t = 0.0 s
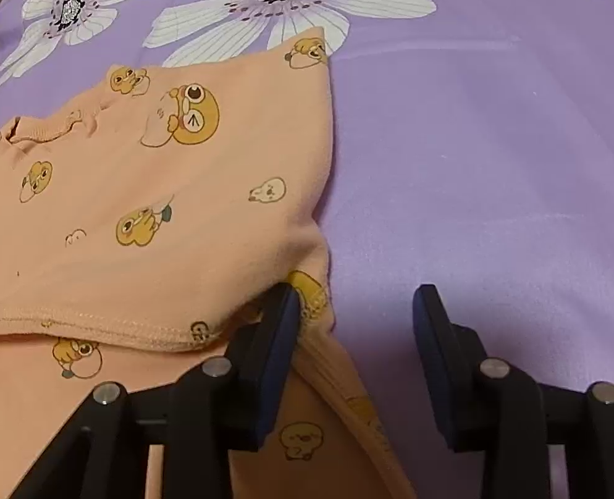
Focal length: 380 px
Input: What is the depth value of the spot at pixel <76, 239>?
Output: 14.2 centimeters.
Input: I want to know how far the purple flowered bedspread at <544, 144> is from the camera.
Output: 14.2 centimeters.
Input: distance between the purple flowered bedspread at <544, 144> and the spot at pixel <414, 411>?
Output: 12.8 centimeters.
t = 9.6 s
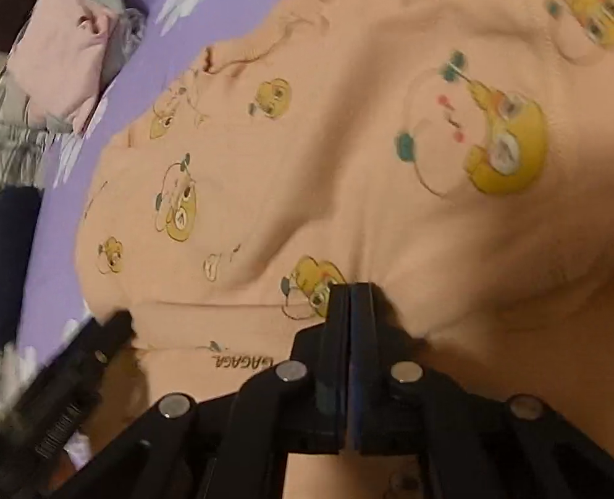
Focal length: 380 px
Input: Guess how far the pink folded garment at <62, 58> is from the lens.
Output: 42.1 centimeters.
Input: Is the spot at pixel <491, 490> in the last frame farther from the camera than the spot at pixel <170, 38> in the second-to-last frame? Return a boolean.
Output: False
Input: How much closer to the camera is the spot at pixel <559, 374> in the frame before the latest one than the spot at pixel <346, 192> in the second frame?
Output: 3.3 centimeters.
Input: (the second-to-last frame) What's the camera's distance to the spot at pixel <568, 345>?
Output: 9.9 centimeters.
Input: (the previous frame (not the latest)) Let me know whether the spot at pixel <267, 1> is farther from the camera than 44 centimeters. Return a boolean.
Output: False
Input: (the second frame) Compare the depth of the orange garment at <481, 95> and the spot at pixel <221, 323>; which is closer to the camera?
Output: The orange garment at <481, 95>.
